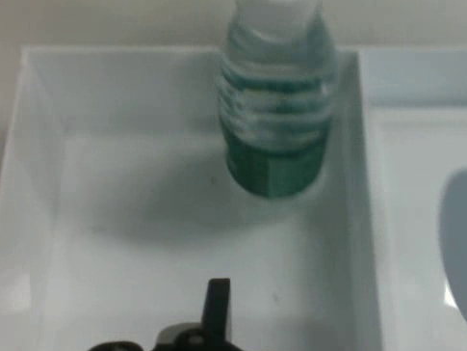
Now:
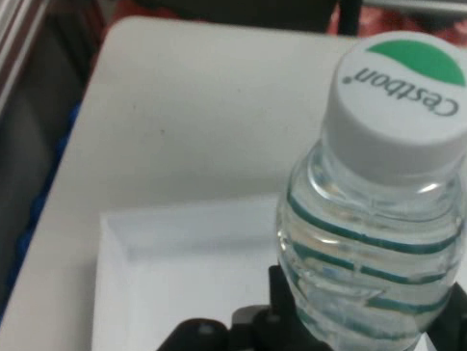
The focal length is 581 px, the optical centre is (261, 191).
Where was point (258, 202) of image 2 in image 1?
hidden
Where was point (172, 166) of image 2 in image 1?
[130, 23]
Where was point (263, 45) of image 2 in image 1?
out of view
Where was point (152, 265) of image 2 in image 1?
[92, 137]
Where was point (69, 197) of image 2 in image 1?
out of view
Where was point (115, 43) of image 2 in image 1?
out of view
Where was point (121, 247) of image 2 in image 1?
[52, 107]
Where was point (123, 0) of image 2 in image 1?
out of view
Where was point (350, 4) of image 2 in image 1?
out of view
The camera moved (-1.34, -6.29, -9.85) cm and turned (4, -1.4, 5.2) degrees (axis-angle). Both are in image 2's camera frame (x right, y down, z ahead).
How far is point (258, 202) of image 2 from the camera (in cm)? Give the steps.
In image 1: hidden, so can't triangulate
Depth ≈ 45.9 cm
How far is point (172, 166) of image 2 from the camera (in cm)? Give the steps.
In image 1: (130, 23)
Lens distortion: small
Without the rotation = (130, 23) rotated by (-4, 1.4, -5.2) degrees = (134, 78)
Parallax in y = 78 - 166 = -88 px
Pixels from centre = 78 - 191 = -113 px
Depth = (focal length * move down - pixels from centre * move ahead) / parallax = (581 * (-6.29) - (-113) * (-9.85)) / (-88) = (-3654.49 - 1113.05) / (-88) = -4767.54 / (-88) = 54.2 cm
